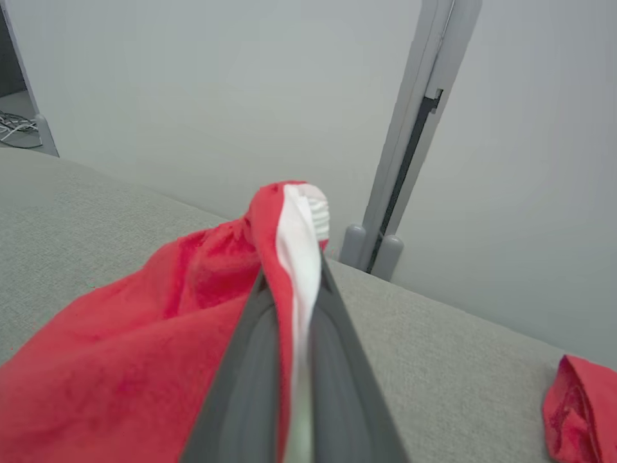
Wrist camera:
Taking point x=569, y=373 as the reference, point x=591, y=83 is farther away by 13 cm.
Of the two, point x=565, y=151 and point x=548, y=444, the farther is point x=565, y=151.
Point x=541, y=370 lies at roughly 27 cm from the camera.
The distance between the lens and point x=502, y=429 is 21 cm.
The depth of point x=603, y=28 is 34 cm.
